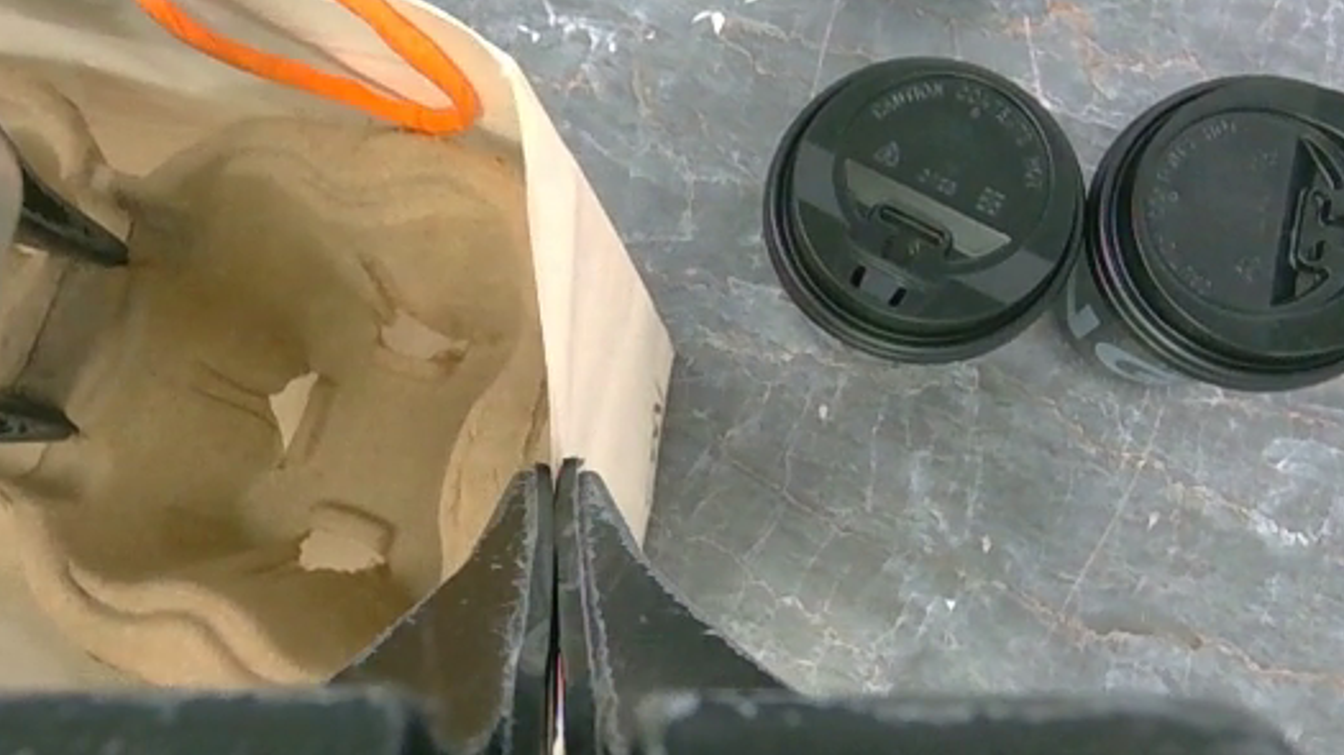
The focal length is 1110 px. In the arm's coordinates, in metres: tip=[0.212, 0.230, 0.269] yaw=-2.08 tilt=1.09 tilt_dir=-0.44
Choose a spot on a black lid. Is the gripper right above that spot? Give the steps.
Black lid: at (925, 172)
Spot straight below the gripper: (653, 556)
Error right in the image ≈ 0.084 m
Error up in the image ≈ 0.103 m
Image right, in the arm's axes = (cos(yaw), sin(yaw)) = (cos(-2.08), sin(-2.08)) = (-0.487, -0.873)
Image up, in the arm's axes = (-sin(yaw), cos(yaw)) = (0.873, -0.487)
Move = error right × image right + error up × image up = 0.084 × (-0.487, -0.873) + 0.103 × (0.873, -0.487) = (0.049, -0.123) m
Goal = tip + move = (0.212, 0.230) + (0.049, -0.123) = (0.261, 0.107) m
Distance to move = √(0.049² + (-0.123)²) = 0.132 m
Lined up (within 0.02 m)? 0.132 ≥ 0.02, so no
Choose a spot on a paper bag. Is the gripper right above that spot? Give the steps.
Paper bag: at (369, 339)
Spot straight below the gripper: (653, 556)
Error right in the image ≈ -0.049 m
Error up in the image ≈ 0.038 m
Image right, in the arm's axes = (cos(yaw), sin(yaw)) = (cos(-2.08), sin(-2.08)) = (-0.487, -0.873)
Image up, in the arm's axes = (-sin(yaw), cos(yaw)) = (0.873, -0.487)
Move = error right × image right + error up × image up = -0.049 × (-0.487, -0.873) + 0.038 × (0.873, -0.487) = (0.057, 0.024) m
Goal = tip + move = (0.212, 0.230) + (0.057, 0.024) = (0.269, 0.254) m
Distance to move = √(0.057² + 0.024²) = 0.062 m
Lined up (within 0.02 m)? 0.062 ≥ 0.02, so no
